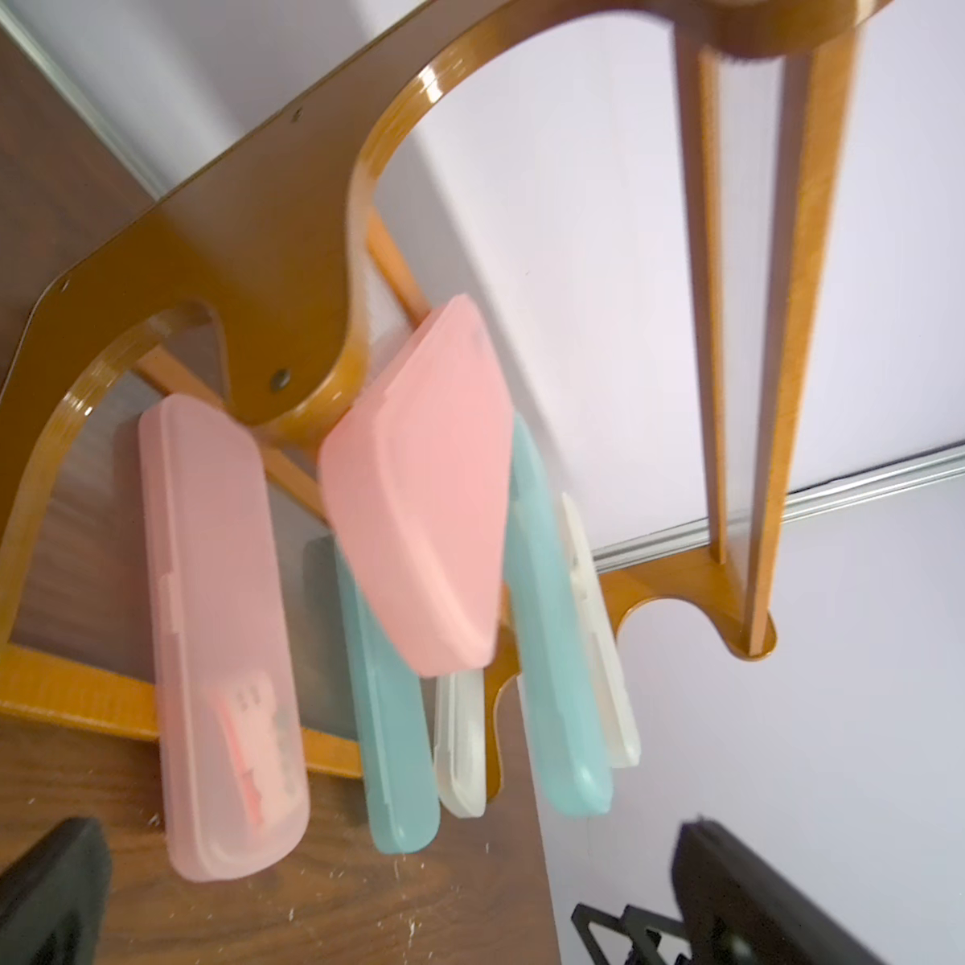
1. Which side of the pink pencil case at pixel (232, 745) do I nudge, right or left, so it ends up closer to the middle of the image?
Left
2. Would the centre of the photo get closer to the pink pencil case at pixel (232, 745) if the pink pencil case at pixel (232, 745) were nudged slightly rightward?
Yes
